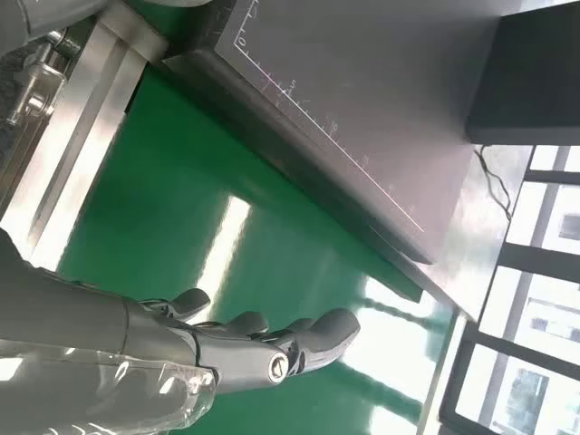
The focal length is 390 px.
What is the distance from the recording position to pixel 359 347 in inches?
21.21

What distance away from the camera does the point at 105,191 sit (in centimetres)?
25.5

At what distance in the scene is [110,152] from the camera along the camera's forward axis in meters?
0.252

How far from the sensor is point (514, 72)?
0.436 m

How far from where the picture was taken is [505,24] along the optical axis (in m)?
0.464

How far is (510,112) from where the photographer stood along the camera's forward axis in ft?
1.386
